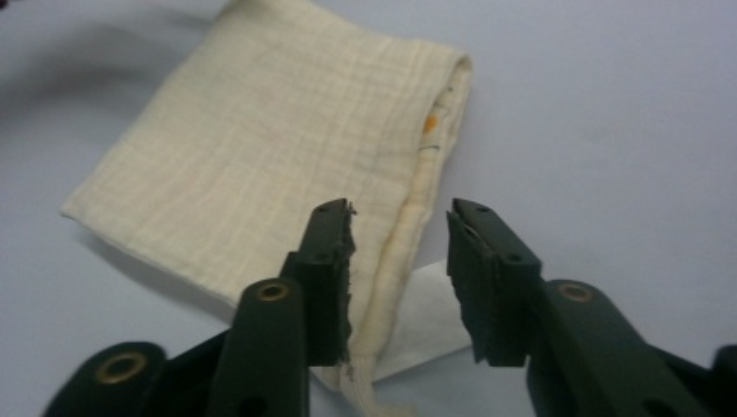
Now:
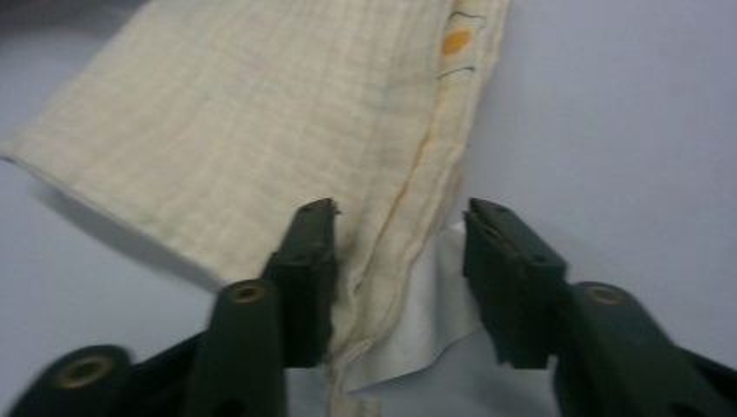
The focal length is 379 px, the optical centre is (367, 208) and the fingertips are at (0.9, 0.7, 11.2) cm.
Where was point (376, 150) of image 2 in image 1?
[366, 201]
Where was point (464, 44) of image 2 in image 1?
[433, 127]
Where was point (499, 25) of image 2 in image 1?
[460, 114]
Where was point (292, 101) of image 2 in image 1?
[298, 167]
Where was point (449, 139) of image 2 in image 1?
[421, 206]
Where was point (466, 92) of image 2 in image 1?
[432, 167]
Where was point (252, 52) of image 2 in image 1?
[265, 125]
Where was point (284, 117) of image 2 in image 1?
[291, 180]
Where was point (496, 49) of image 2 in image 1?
[455, 133]
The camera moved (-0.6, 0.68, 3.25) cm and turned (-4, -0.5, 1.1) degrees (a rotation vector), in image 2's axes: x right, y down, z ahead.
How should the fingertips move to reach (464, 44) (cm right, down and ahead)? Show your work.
Same point in image 1: (433, 127)
Lens distortion: small
With the camera's turn undone = (433, 127) rotated by (4, 0.5, -1.1) degrees = (436, 97)
Disparity in y = 97 - 44 = 53 px
Pixels from centre = 97 - 208 = -111 px
Depth = (focal length * move down - pixels from centre * move ahead) / disparity = (379 * 0.68 - (-111) * 3.25) / 53 = (257.72 - (-360.75)) / 53 = 618.47 / 53 = 11.7 cm
Right of the camera = (x - centre x) * depth / focal length = (464 - 367) * 11.7 / 379 = 3.0 cm
Down from the camera = (y - centre y) * depth / focal length = (44 - 208) * 11.7 / 379 = -5.1 cm
From the fingertips = (right, down, depth) - fingertips = (3.0, -5.1, 11.7) - (0.9, 0.7, 11.2) = (2.1, -5.8, 0.5) cm
Between the fingers? no
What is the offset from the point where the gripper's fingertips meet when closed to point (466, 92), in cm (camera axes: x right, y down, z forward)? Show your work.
Same point in image 1: (432, 167)
Lens distortion: small
With the camera's turn undone = (432, 167) rotated by (4, 0.5, -1.1) degrees = (435, 139)
Disparity in y = 139 - 92 = 47 px
Pixels from centre = 139 - 208 = -69 px
Depth = (focal length * move down - pixels from centre * move ahead) / disparity = (379 * 0.68 - (-69) * 3.25) / 47 = (257.72 - (-224.25)) / 47 = 481.97 / 47 = 10.3 cm
Right of the camera = (x - centre x) * depth / focal length = (466 - 367) * 10.3 / 379 = 2.7 cm
Down from the camera = (y - centre y) * depth / focal length = (92 - 208) * 10.3 / 379 = -3.2 cm
From the fingertips = (right, down, depth) - fingertips = (2.7, -3.2, 10.3) - (0.9, 0.7, 11.2) = (1.8, -3.9, -0.9) cm
Between the fingers? no
